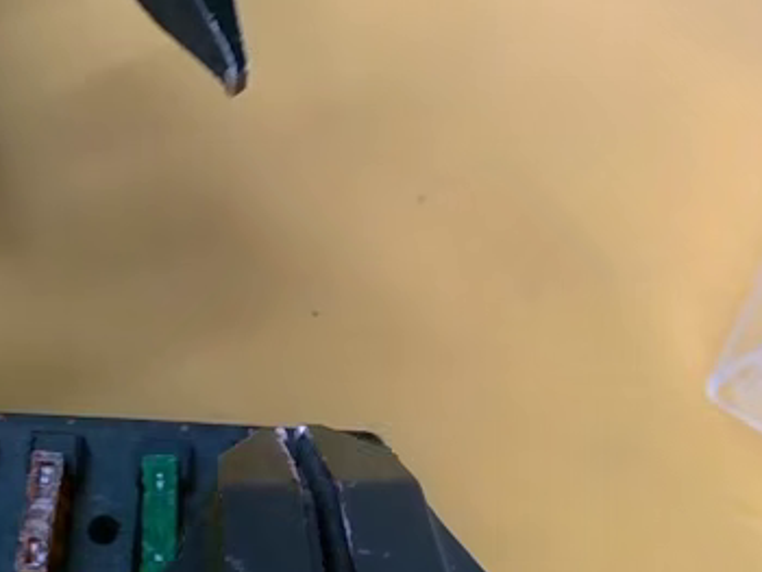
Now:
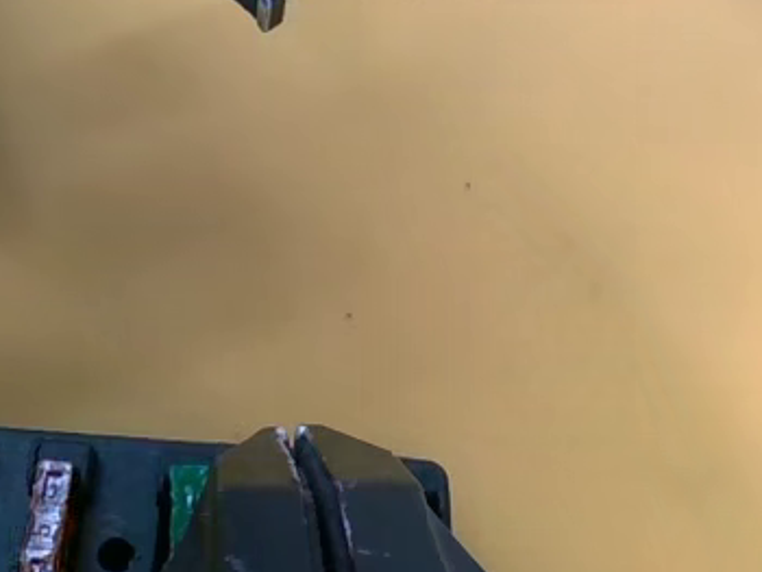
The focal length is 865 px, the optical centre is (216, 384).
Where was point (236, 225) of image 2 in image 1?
[213, 235]
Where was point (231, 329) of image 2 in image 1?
[210, 327]
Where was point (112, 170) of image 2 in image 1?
[103, 188]
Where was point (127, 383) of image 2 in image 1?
[119, 376]
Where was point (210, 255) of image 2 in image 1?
[191, 262]
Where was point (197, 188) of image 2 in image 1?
[178, 203]
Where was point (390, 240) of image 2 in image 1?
[350, 246]
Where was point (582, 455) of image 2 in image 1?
[517, 432]
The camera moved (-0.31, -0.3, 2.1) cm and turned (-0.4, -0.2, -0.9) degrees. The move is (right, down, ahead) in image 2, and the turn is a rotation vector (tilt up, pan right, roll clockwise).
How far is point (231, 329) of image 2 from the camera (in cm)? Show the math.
Same point in image 1: (210, 327)
Lens distortion: small
With the camera's turn undone = (210, 327) rotated by (0.4, 0.2, 0.9) degrees = (214, 321)
Disparity in x = 214 - 231 = -17 px
Pixels from centre = 214 - 216 = -2 px
Depth = (focal length * move right - pixels from centre * move ahead) / disparity = (865 * (-0.31) - (-2) * 2.1) / (-17) = (-268.15 - (-4.2)) / (-17) = -263.95 / (-17) = 15.5 cm
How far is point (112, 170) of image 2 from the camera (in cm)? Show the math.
Same point in image 1: (103, 188)
Lens distortion: small
With the camera's turn undone = (103, 188) rotated by (0.4, 0.2, 0.9) degrees = (109, 180)
Disparity in y = 180 - 170 = 10 px
Pixels from centre = 180 - 384 = -204 px
Depth = (focal length * move down - pixels from centre * move ahead) / disparity = (865 * (-0.3) - (-204) * 2.1) / 10 = (-259.5 - (-428.4)) / 10 = 168.9 / 10 = 16.9 cm
